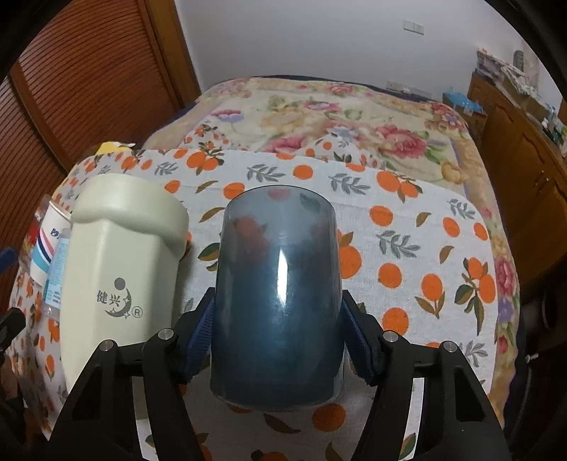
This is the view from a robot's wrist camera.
Can the hand, opened 4.1 centimeters, get around the translucent dark blue cup? Answer yes or no.
No
Pick the farther one: the floral blanket seen at <355, 125> or the translucent dark blue cup.
The floral blanket
How far off is the floral blanket seen at <355, 125> from the orange-print cloth seen at <418, 261>, in centimeters?
70.9 centimeters
